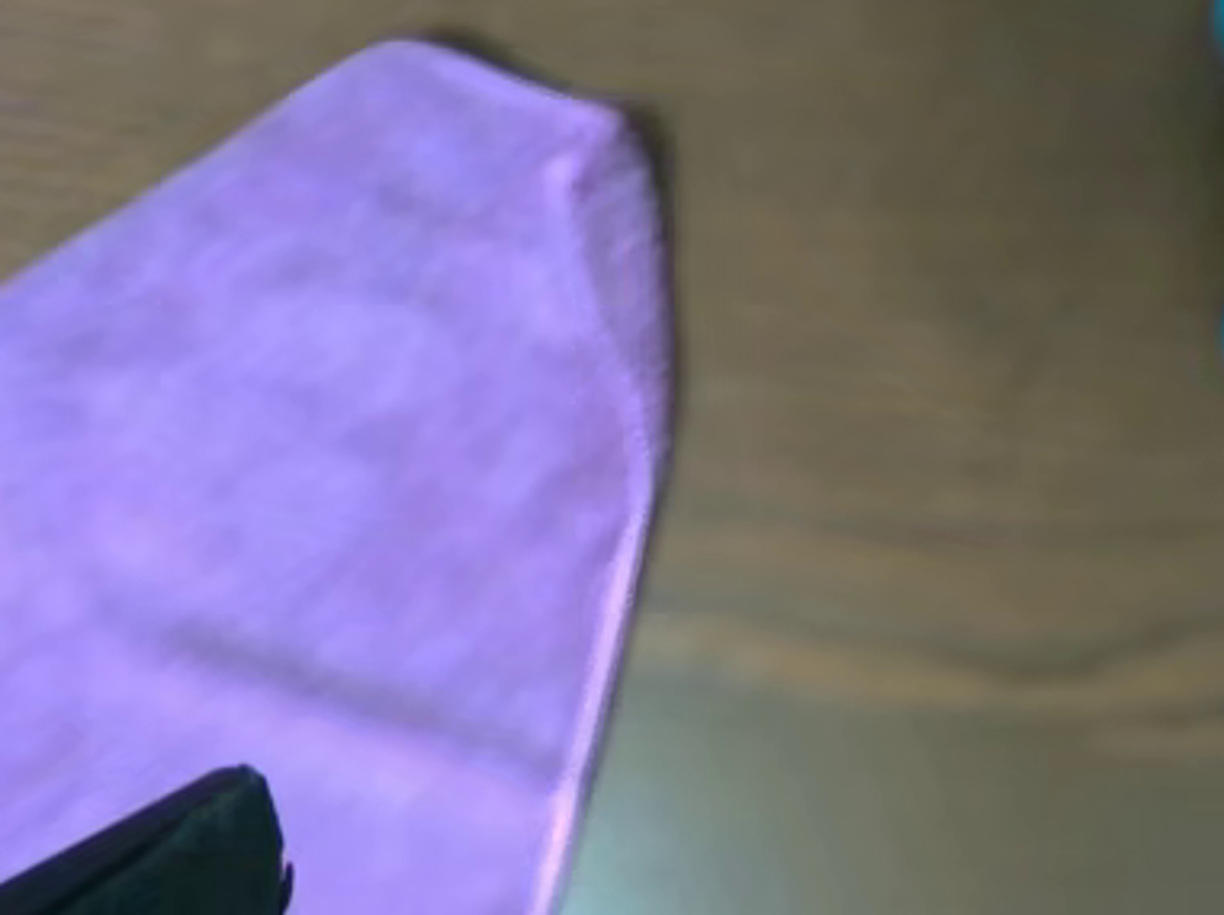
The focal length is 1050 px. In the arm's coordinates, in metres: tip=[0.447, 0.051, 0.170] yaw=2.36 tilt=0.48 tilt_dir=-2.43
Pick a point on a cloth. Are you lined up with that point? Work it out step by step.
Cloth: pixel (210, 521)
Spot straight below the gripper: (741, 634)
Gap right in the image ≈ -0.137 m
Gap up in the image ≈ 0.029 m
Image right, in the arm's axes = (cos(yaw), sin(yaw)) = (cos(2.36), sin(2.36)) = (-0.710, 0.704)
Image up, in the arm's axes = (-sin(yaw), cos(yaw)) = (-0.704, -0.710)
Move = gap right × image right + gap up × image up = -0.137 × (-0.710, 0.704) + 0.029 × (-0.704, -0.710) = (0.077, -0.117) m
New position = tip + move = (0.447, 0.051) + (0.077, -0.117) = (0.524, -0.066) m
Distance to move = √(0.077² + (-0.117)²) = 0.140 m
Lined up (within 0.02 m)? 0.140 ≥ 0.02, so no
